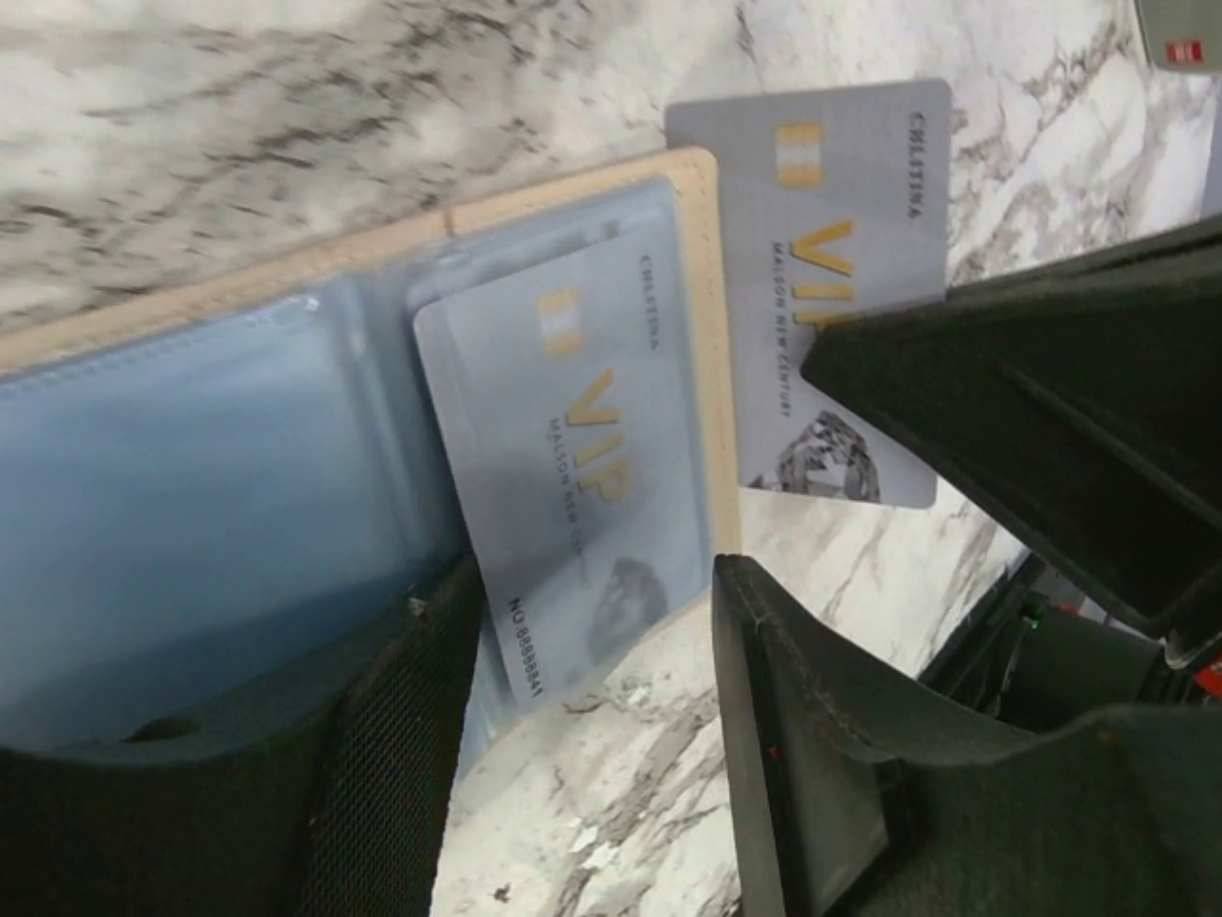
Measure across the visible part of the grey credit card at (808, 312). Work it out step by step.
Actual size ≈ 8.3 cm
Opposite edges: (808, 92), (808, 493)
Size in the image = 493 − 92 = 401 px
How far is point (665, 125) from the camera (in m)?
0.163
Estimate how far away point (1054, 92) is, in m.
0.291
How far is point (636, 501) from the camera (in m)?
0.170
